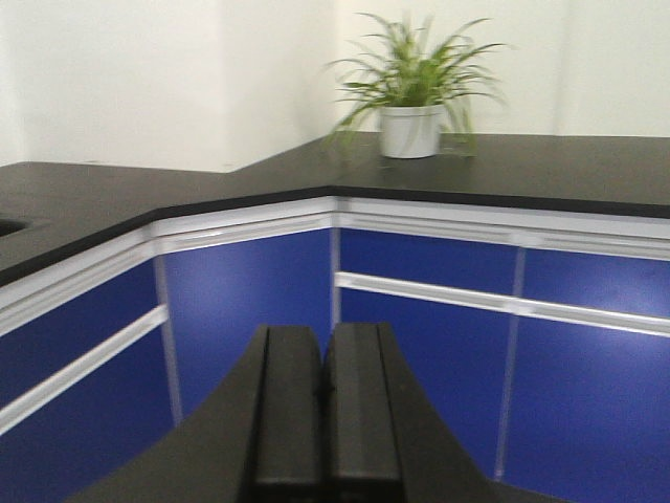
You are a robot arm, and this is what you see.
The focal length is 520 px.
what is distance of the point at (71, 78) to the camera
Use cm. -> 132.7 cm
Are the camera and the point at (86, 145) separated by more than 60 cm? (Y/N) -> Y
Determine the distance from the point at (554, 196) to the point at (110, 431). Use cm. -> 89.6 cm
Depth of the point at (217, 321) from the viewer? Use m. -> 1.117 m
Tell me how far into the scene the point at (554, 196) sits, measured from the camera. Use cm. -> 94.9 cm
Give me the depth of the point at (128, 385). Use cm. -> 95.5 cm
